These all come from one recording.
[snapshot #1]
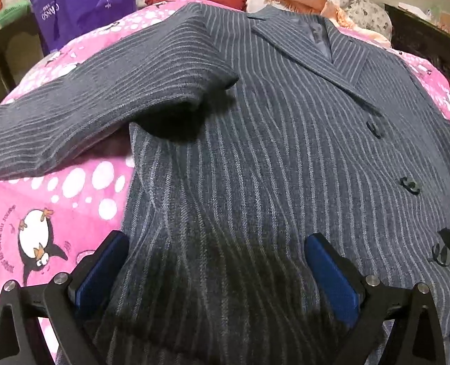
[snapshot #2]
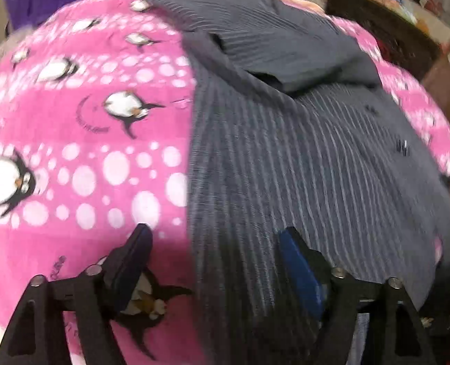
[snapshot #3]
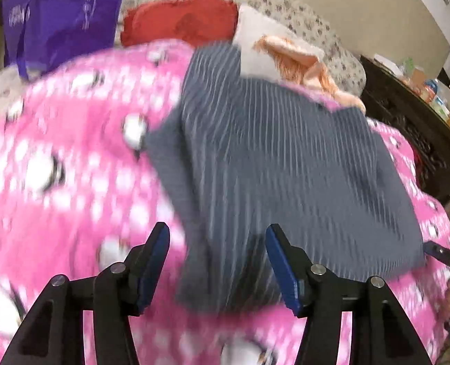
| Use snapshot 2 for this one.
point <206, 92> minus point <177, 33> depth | -0.062m. |
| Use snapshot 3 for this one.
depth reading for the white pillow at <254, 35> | 0.616m. |
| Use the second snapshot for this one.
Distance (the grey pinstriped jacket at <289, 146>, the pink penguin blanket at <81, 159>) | 0.162m. |
